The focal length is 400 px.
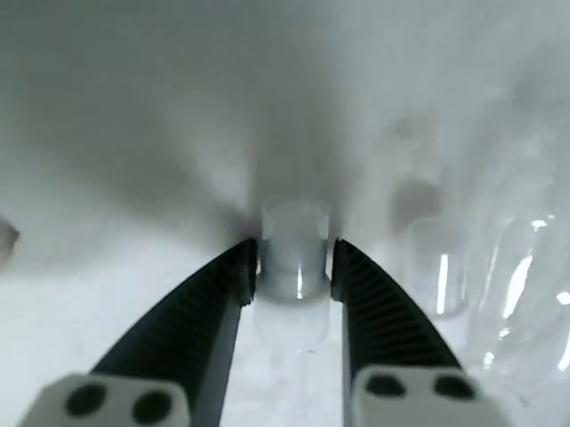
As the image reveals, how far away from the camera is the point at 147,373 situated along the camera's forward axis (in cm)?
8.5

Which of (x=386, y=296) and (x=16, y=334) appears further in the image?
(x=16, y=334)

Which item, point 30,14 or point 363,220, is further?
point 363,220

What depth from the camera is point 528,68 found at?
0.392ft

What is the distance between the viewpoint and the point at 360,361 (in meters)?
0.089

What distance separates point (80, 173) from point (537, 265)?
0.173 meters

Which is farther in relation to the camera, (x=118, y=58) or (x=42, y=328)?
(x=42, y=328)

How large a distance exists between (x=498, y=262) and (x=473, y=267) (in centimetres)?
1.0

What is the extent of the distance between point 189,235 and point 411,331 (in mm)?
83

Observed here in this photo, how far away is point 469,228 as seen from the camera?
5.91 inches

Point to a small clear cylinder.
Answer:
(294, 278)

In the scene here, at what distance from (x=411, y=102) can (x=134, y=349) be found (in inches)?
4.04

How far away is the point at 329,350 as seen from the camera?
0.177 m

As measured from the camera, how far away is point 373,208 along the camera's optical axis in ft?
0.467

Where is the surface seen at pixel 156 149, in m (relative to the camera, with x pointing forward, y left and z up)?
(0.126, 0.043, 0.020)

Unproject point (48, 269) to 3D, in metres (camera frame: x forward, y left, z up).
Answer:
(0.143, 0.087, -0.020)

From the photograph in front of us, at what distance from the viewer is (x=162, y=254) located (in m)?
0.146

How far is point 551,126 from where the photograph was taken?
5.26 inches
